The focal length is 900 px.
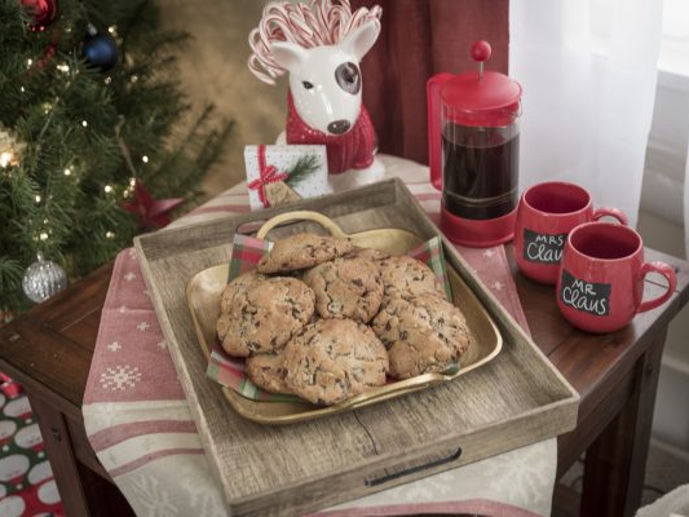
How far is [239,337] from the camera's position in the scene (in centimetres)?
93

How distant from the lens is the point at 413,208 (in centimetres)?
119

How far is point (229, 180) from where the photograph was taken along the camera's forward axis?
85.5 inches

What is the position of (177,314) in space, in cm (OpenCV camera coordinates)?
(-19, 7, 105)

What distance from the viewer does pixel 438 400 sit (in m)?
0.90

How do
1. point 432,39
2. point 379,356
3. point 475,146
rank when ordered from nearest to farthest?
point 379,356, point 475,146, point 432,39

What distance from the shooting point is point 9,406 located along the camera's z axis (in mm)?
1858

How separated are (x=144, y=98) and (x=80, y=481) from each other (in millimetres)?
886

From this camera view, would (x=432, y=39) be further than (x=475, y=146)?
Yes

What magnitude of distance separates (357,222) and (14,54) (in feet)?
2.19

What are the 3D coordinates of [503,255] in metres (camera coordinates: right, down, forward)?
(0.20, 0.00, 1.15)

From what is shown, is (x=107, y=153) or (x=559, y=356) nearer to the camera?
(x=559, y=356)

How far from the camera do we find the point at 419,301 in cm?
94

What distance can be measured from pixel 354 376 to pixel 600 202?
588 mm

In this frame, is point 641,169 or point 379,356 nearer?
point 379,356

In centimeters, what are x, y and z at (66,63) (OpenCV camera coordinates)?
(-48, -34, 157)

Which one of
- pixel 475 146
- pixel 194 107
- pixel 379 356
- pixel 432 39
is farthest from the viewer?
pixel 194 107

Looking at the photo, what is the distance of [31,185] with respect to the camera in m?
1.45

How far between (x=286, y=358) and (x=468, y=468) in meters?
0.21

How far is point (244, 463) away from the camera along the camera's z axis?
84 centimetres

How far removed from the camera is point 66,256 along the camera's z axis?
167 centimetres

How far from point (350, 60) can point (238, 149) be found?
0.95 meters

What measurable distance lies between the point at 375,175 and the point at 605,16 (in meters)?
0.39
